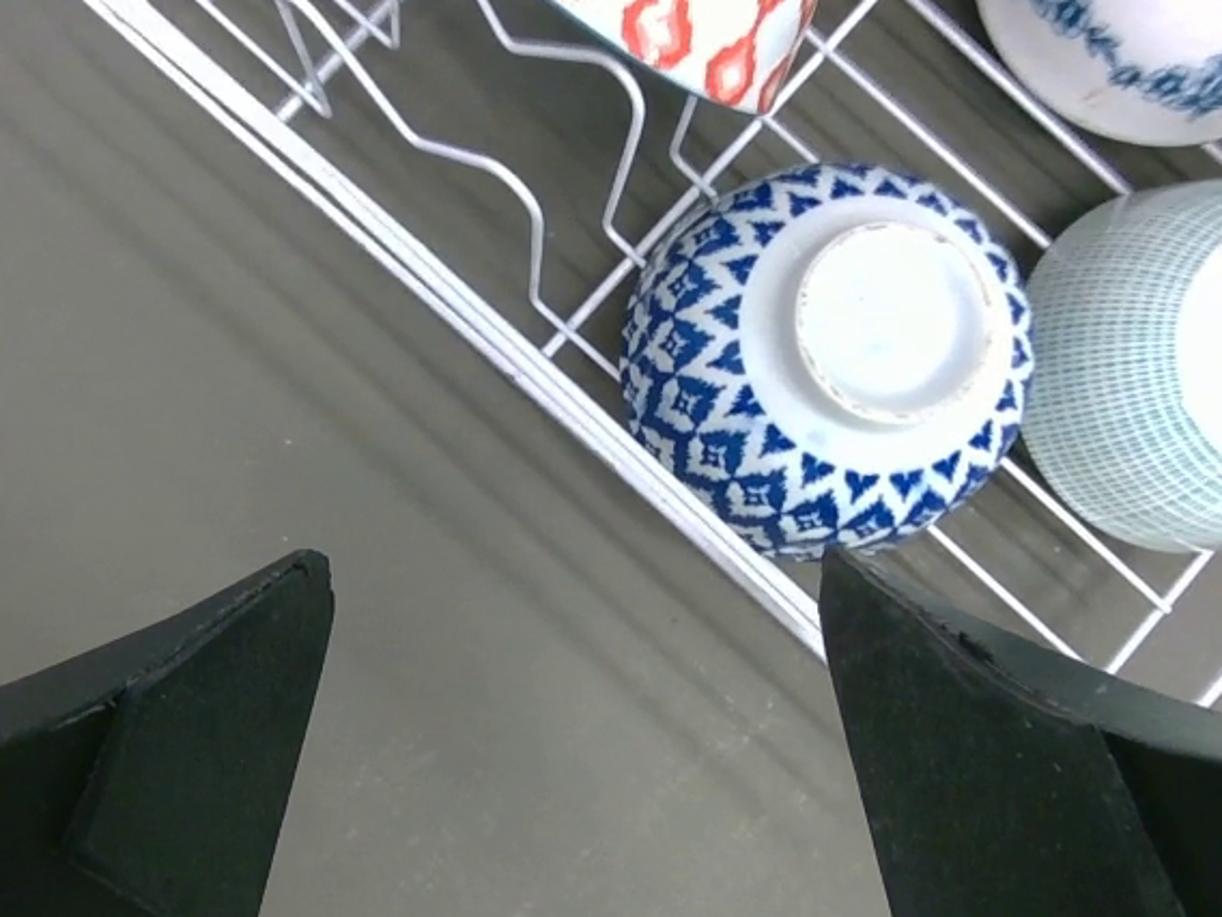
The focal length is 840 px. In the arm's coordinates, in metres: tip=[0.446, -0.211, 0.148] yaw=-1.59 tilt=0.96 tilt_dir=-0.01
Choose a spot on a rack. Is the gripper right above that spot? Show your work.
Rack: at (270, 76)
Spot straight below the gripper: (582, 551)
Offset right in the picture ~ -0.103 m
Offset up in the picture ~ 0.157 m
Picture right, in the arm's axes = (cos(yaw), sin(yaw)) = (cos(-1.59), sin(-1.59)) = (-0.019, -1.000)
Picture up, in the arm's axes = (-sin(yaw), cos(yaw)) = (1.000, -0.019)
Move = offset right * picture right + offset up * picture up = -0.103 * (-0.019, -1.000) + 0.157 * (1.000, -0.019) = (0.159, 0.100) m
Goal = tip + move = (0.446, -0.211) + (0.159, 0.100) = (0.605, -0.111) m
Length of the move = sqrt(0.159**2 + 0.100**2) = 0.188 m
Lined up (within 0.02 m)? 0.188 >= 0.02, so no
